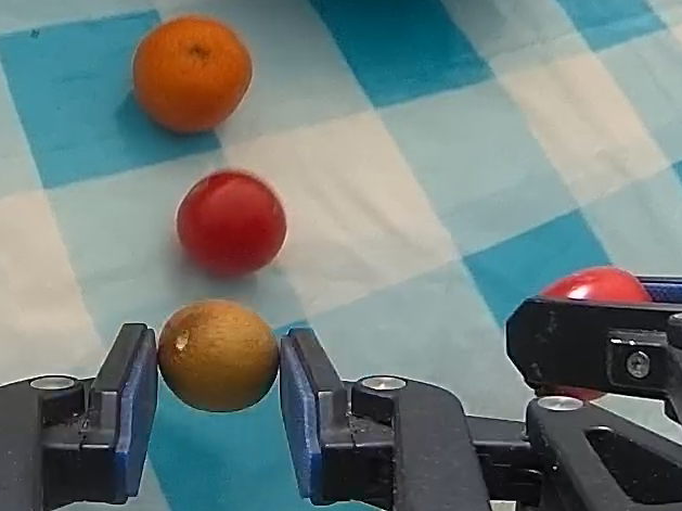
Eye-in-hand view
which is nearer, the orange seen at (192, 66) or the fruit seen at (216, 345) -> The fruit
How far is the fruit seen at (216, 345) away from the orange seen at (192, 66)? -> Roughly 3.8 inches
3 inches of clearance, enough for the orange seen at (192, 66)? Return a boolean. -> True
